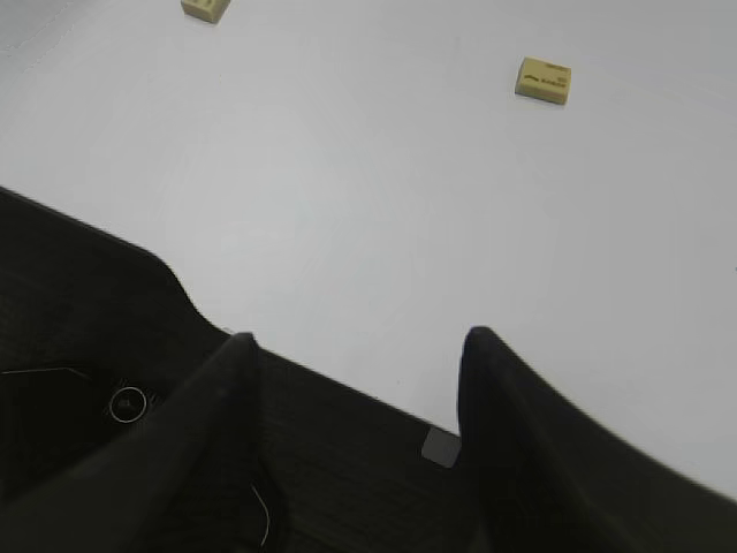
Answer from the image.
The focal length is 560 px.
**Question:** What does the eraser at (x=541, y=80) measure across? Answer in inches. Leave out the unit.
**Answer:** 1.3

